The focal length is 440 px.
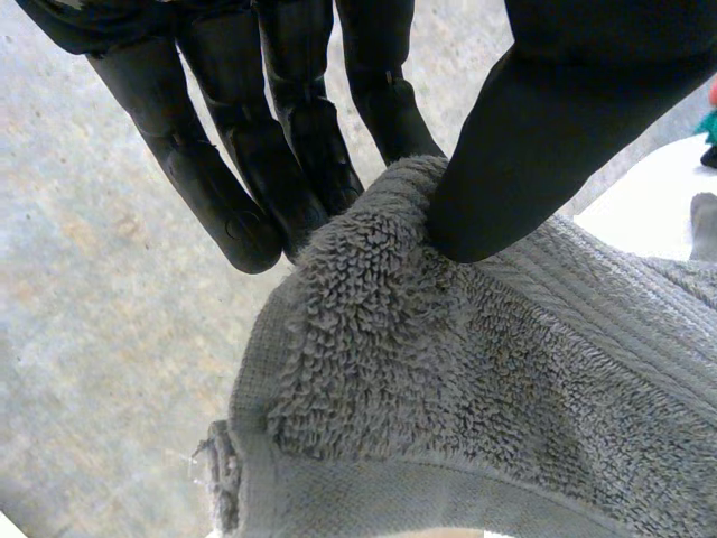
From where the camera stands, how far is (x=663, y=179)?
2.358ft

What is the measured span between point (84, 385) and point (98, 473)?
11.8 cm

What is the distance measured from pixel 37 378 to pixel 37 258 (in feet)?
0.491

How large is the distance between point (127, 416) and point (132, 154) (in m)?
0.347

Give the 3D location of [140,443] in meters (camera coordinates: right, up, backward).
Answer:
(-0.293, -0.229, -0.585)

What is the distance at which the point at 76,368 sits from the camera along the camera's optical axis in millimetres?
557

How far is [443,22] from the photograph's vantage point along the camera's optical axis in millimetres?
729

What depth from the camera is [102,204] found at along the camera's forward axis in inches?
22.17

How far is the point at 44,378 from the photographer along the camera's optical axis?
546mm

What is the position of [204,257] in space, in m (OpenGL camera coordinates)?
(-0.216, 0.022, -0.611)

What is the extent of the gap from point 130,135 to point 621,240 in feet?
2.303

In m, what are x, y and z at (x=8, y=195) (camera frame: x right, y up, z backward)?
(-0.427, 0.094, -0.530)

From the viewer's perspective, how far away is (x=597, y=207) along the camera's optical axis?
2.615 ft

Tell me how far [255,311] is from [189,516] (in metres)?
0.299

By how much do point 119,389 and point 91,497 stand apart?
142mm

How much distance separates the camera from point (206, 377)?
2.011ft

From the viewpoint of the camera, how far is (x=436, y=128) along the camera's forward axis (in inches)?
28.70

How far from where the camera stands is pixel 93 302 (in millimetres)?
561
